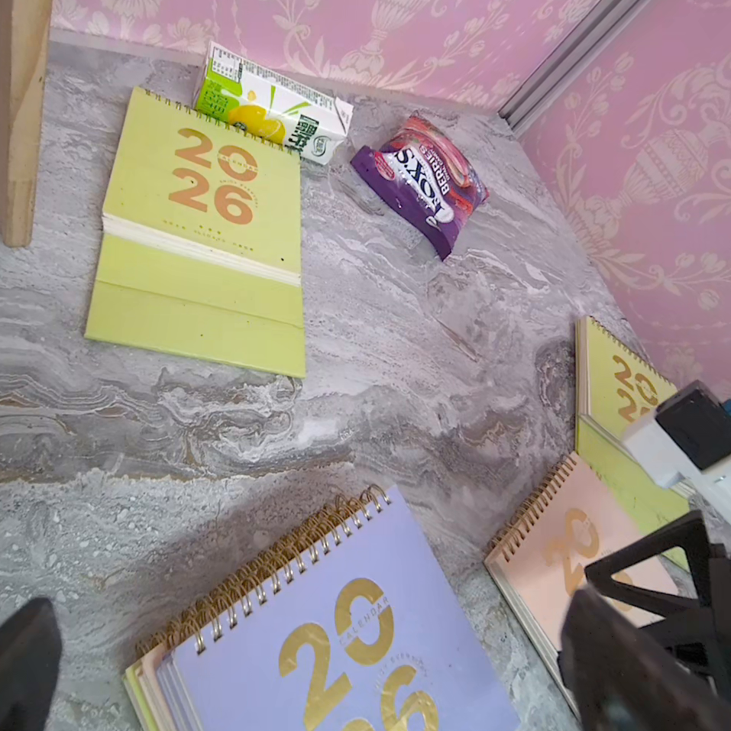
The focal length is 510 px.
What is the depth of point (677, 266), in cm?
67.9
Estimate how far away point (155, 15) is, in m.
0.474
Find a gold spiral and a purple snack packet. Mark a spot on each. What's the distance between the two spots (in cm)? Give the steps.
Gold spiral: pixel (266, 577), depth ≈ 25.2 cm
Purple snack packet: pixel (419, 173), depth ≈ 51.6 cm
Difference across the image ≈ 28.9 cm
Depth difference = 51.6 − 25.2 = 26.4 cm
Total distance = √(difference across the image² + depth difference²) = √(28.9² + 26.4²) = 39.1 cm
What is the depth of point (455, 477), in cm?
40.8
